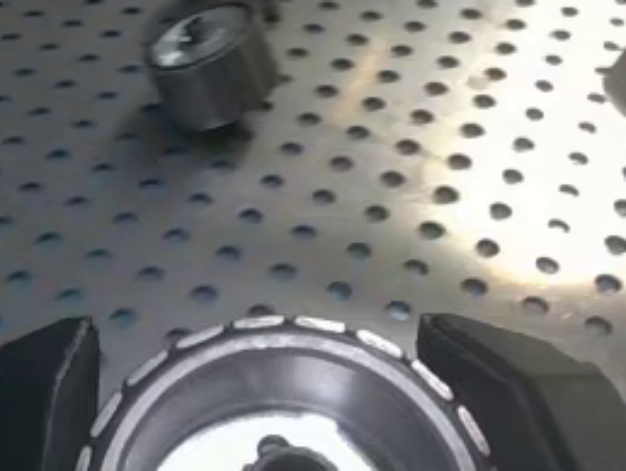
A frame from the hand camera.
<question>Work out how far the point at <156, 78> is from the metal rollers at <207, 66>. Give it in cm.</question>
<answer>Approximately 1.8 cm.</answer>
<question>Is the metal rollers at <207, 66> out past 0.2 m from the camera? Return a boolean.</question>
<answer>True</answer>
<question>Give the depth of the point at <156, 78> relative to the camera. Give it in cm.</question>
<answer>Approximately 27.6 cm.</answer>
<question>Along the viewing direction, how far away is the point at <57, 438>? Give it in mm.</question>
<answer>Approximately 81 mm.</answer>
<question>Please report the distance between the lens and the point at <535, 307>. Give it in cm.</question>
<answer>Approximately 25.5 cm.</answer>
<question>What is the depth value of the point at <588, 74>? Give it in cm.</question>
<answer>Approximately 32.0 cm.</answer>
